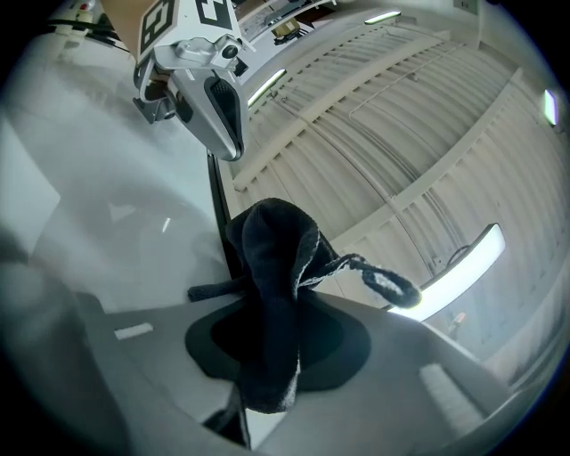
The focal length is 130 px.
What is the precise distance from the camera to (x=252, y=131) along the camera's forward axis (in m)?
2.181

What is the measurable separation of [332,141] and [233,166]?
1742mm

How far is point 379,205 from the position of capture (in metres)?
0.988

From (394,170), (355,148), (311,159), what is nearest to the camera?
(394,170)

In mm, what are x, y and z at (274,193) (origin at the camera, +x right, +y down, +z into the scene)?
(-83, -390, 1652)

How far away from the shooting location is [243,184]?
1944 mm

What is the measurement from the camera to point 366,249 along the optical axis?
1006mm

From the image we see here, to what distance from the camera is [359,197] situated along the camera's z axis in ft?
3.605

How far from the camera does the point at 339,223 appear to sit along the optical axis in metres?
1.168

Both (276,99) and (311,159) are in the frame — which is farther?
(276,99)

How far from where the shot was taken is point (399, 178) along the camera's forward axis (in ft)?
2.977

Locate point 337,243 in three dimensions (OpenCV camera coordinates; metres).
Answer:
(0.422, 0.142, 0.969)

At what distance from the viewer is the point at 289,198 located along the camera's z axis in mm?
1521

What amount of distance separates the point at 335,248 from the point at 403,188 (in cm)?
79.2

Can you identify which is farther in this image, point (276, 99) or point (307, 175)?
point (276, 99)

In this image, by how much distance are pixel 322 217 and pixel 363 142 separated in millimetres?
891

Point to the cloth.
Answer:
(272, 259)

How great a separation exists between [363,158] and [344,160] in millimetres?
194

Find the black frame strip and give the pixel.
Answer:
[217, 200]
